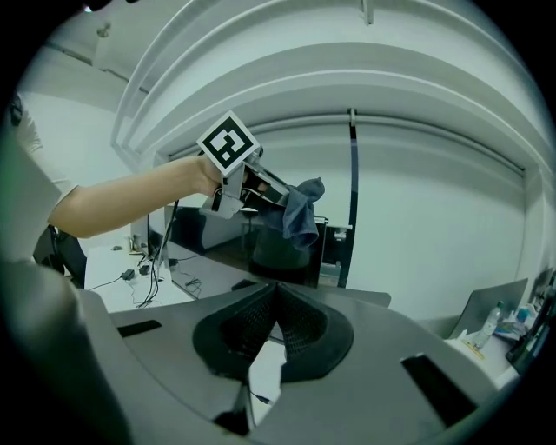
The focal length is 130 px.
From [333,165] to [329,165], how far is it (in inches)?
0.71

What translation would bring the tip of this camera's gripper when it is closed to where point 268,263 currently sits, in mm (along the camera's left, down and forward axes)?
(13, 45, 180)

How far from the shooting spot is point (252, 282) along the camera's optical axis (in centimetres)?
30.7

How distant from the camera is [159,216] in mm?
1182

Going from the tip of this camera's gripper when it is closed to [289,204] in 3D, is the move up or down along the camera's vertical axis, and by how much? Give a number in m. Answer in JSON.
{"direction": "up", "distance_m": 0.079}

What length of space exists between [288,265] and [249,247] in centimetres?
10.0

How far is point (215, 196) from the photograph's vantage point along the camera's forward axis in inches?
8.24

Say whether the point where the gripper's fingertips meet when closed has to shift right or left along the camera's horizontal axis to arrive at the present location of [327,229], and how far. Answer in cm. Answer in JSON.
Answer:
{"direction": "right", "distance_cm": 26.2}

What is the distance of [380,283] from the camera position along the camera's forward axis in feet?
1.74

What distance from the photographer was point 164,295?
0.52 meters

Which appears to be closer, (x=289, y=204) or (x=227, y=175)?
(x=227, y=175)

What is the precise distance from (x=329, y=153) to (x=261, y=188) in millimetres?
599

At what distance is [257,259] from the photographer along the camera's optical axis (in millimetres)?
296

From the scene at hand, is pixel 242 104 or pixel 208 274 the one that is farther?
pixel 242 104

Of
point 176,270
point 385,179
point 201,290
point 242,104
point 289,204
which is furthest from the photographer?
point 242,104

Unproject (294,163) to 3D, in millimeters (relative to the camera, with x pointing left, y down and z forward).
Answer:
(-100, -317, 698)

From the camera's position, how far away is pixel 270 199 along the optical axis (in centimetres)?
21.1

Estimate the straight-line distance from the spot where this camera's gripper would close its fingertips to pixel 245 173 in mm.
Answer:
154

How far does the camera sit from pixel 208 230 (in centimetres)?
35.5

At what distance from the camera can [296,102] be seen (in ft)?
1.78

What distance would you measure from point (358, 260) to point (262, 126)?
0.95 m

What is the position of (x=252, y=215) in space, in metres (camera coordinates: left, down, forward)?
(0.056, -0.012, 0.294)

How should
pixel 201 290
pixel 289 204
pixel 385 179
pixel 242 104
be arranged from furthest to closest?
pixel 242 104
pixel 385 179
pixel 201 290
pixel 289 204

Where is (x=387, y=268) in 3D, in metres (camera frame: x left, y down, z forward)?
(-0.554, 0.243, 0.519)

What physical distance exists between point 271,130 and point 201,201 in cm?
75.9

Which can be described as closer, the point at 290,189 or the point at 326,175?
the point at 290,189

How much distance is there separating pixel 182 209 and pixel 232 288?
314 mm
